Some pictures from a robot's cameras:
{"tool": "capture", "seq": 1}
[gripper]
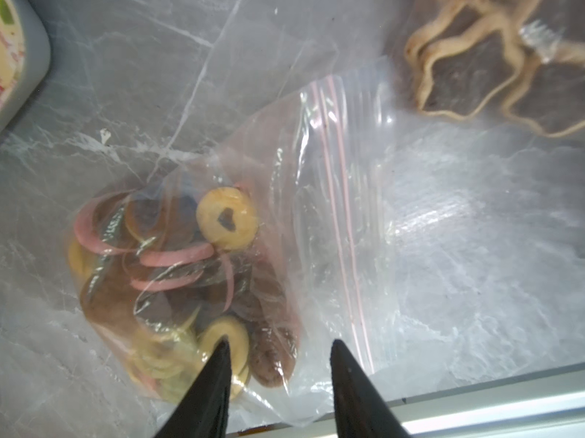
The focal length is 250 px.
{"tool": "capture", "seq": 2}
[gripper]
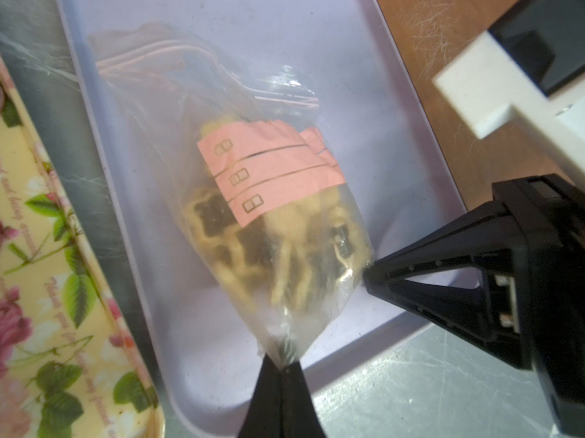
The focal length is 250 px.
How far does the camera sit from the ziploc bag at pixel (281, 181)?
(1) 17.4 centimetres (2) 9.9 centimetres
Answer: (2) 9.9 centimetres
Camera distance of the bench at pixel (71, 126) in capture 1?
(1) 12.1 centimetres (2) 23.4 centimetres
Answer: (1) 12.1 centimetres
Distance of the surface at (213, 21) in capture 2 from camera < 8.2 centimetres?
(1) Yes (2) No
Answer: (2) No
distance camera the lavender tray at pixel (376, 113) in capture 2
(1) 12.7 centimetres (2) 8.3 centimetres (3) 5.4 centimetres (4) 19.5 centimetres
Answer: (4) 19.5 centimetres
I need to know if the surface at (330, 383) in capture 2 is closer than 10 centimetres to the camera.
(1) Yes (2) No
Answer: (2) No
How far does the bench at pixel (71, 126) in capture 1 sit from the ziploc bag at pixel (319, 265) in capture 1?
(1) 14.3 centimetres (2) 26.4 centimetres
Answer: (1) 14.3 centimetres
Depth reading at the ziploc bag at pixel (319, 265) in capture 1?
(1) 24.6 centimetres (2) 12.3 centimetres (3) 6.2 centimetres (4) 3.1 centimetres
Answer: (2) 12.3 centimetres
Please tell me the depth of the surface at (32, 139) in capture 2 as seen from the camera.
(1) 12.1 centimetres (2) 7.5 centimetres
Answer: (1) 12.1 centimetres
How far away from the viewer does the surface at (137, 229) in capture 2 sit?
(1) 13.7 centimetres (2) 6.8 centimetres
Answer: (1) 13.7 centimetres
